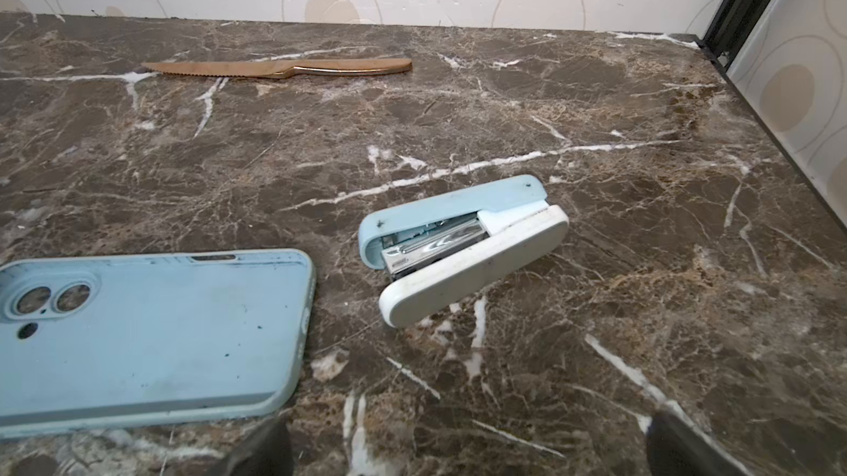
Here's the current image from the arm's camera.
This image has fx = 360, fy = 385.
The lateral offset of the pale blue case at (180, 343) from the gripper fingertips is 13.2 centimetres left.
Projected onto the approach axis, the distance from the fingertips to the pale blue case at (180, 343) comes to 6.6 centimetres.
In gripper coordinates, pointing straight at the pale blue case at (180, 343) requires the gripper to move down.
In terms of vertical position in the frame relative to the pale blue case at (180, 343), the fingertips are further down.
